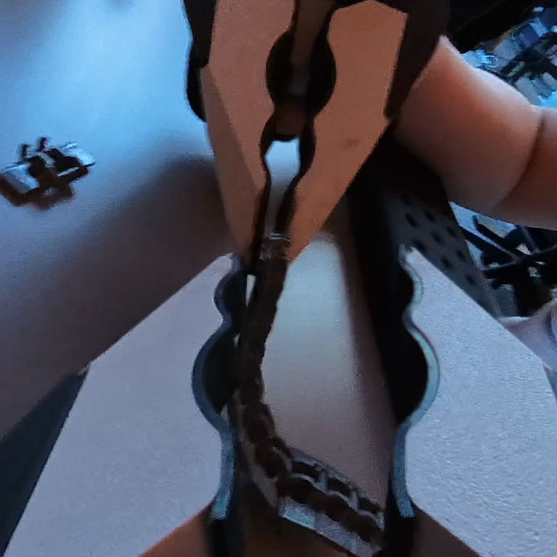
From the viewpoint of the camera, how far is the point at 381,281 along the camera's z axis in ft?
0.938

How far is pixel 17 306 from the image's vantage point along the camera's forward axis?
166 millimetres

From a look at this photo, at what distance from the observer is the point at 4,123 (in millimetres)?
208

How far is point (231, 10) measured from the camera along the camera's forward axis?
187 millimetres

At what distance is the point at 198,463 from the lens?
77mm

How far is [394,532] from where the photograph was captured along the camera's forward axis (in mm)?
73

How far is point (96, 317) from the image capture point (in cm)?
18.0

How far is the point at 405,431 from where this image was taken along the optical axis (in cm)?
8.0

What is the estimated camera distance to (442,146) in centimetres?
38.8
